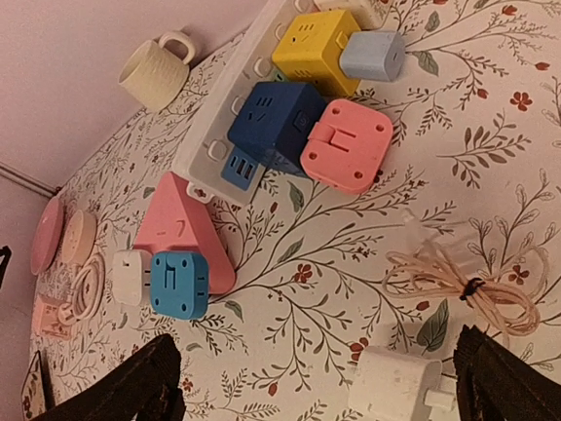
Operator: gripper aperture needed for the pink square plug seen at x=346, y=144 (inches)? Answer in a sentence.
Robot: A gripper closing on the pink square plug seen at x=346, y=144 needs an opening of about 2.3in.
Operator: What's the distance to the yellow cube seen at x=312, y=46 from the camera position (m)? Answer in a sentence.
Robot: The camera sees the yellow cube seen at x=312, y=46 at a depth of 0.255m.
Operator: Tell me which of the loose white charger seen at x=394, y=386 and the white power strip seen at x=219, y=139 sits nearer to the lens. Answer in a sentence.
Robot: Of the white power strip seen at x=219, y=139 and the loose white charger seen at x=394, y=386, the one nearer the lens is the loose white charger.
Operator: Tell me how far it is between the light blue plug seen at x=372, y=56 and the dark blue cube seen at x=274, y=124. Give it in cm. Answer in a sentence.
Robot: The real-world distance between the light blue plug seen at x=372, y=56 and the dark blue cube seen at x=274, y=124 is approximately 9.4cm.
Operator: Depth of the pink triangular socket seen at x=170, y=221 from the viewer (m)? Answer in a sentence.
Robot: The z-distance from the camera to the pink triangular socket seen at x=170, y=221 is 0.293m.
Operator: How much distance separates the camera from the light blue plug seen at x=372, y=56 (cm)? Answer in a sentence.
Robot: The depth of the light blue plug seen at x=372, y=56 is 24.4cm.
